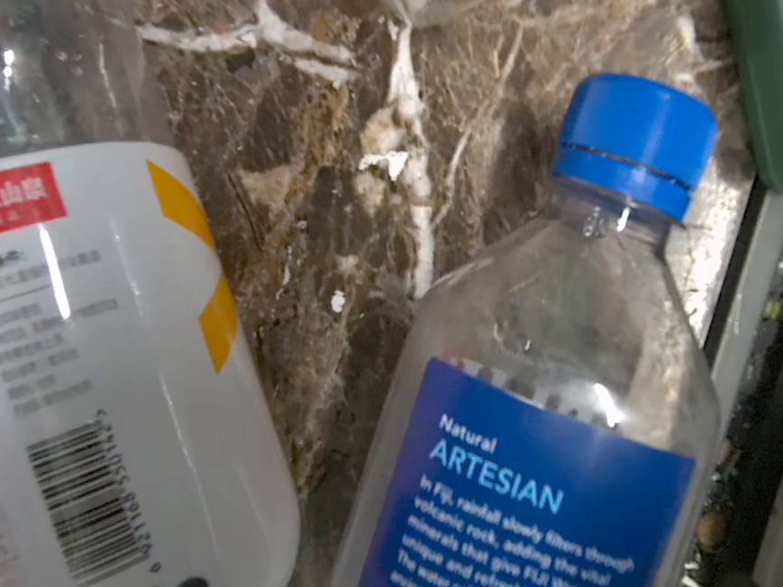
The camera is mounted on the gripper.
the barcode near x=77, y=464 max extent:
3cm
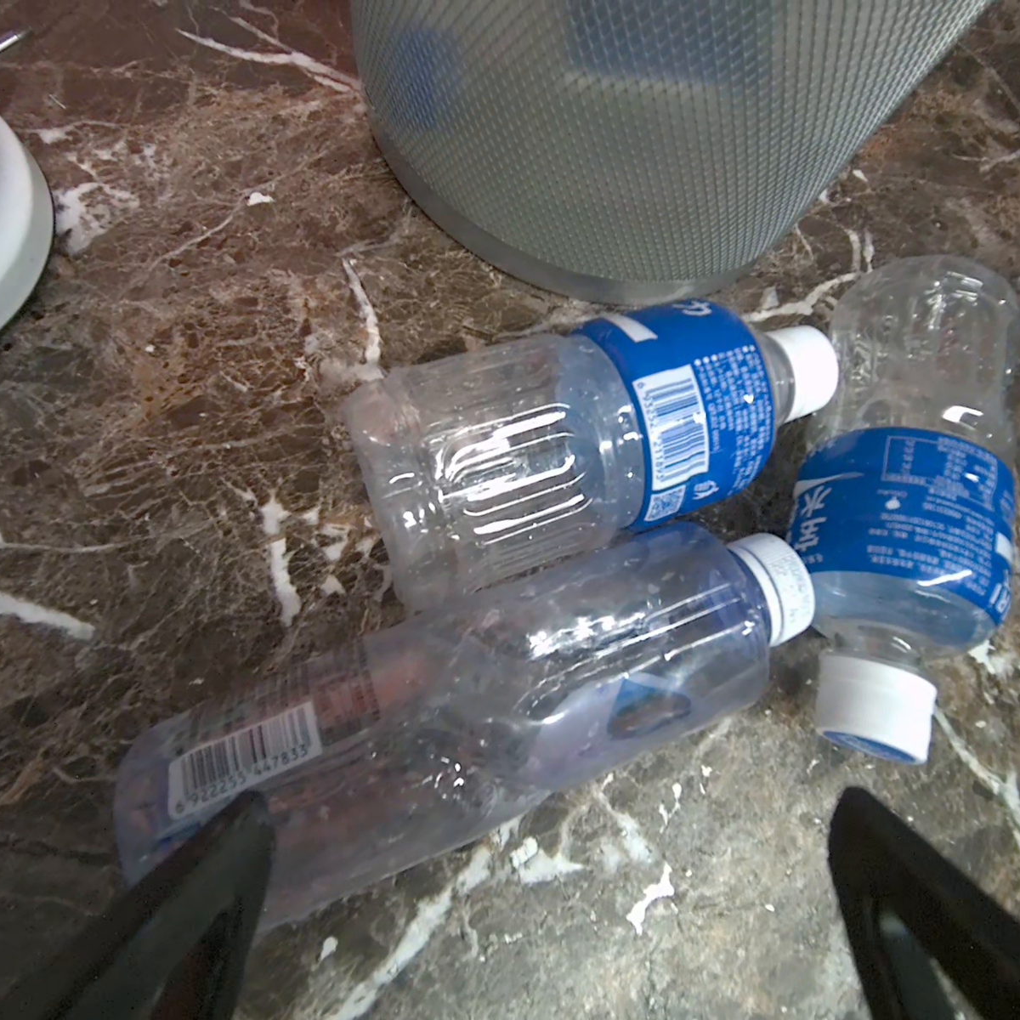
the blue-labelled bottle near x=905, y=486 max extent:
16cm
